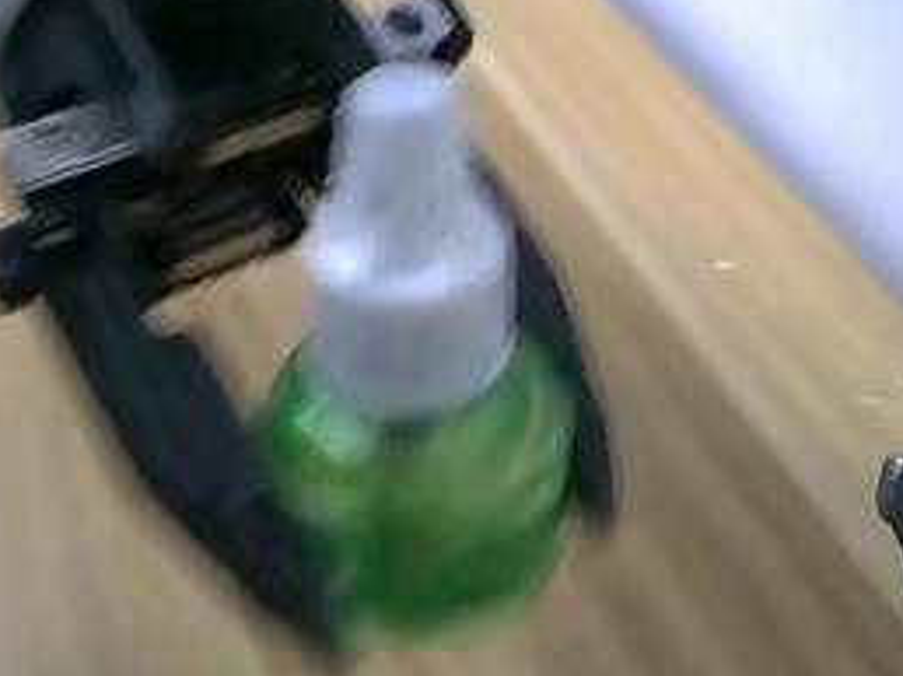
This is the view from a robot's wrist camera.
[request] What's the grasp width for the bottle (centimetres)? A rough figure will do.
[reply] The width of the bottle is 3 cm.
